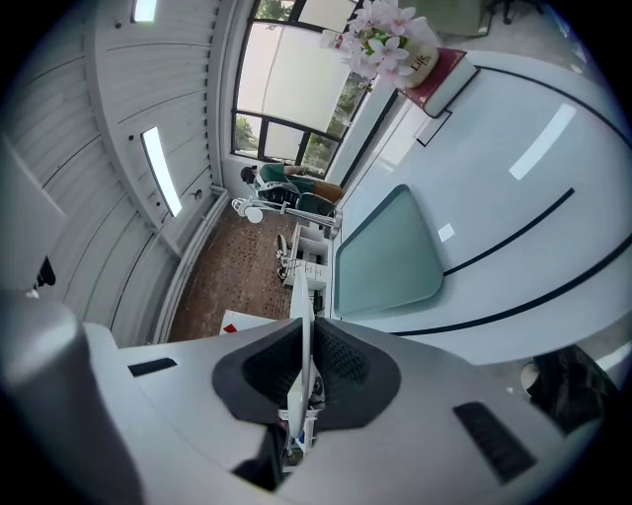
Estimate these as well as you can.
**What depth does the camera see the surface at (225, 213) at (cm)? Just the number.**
329

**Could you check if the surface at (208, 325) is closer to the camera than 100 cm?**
nope

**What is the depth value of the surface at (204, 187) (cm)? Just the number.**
273

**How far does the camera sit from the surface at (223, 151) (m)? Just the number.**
2.49

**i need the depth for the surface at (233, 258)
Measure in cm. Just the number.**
284

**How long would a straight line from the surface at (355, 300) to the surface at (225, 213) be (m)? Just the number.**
3.81

